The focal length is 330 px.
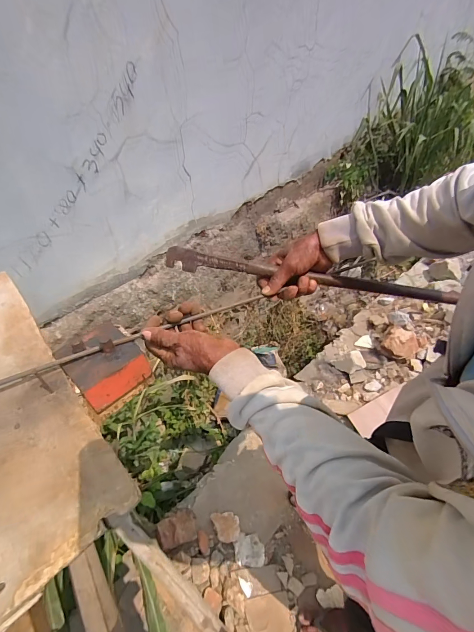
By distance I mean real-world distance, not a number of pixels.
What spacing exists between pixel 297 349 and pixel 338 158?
4.398ft

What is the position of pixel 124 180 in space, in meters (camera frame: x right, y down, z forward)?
(-0.429, -0.519, 1.266)

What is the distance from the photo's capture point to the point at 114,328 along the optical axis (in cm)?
49.1

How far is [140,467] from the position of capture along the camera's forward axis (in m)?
1.567

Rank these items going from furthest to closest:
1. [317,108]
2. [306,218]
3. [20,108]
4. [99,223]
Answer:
[306,218], [317,108], [99,223], [20,108]

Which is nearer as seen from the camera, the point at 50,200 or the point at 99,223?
the point at 50,200

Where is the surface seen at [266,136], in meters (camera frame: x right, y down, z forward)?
(0.154, -0.939, 1.734)

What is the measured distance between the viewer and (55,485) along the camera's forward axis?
0.337 meters

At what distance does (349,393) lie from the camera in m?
1.452

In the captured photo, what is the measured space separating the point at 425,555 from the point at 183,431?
181.2 cm

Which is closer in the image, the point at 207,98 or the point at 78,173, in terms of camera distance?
the point at 78,173

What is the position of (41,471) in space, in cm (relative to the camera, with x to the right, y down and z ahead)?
(-20.6, 16.4, 34.9)

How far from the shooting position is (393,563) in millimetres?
226

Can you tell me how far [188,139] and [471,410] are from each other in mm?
1488

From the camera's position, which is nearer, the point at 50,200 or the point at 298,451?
the point at 298,451

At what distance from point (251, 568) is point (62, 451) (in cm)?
99.8

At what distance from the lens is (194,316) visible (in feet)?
1.628

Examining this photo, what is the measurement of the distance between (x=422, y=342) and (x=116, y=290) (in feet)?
4.724

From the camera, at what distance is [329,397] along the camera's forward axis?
1.455 metres

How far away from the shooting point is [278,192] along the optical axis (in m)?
2.017

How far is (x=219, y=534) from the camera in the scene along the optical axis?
1.117 metres

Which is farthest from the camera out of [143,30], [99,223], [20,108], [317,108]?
[317,108]

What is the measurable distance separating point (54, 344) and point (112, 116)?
0.864 m
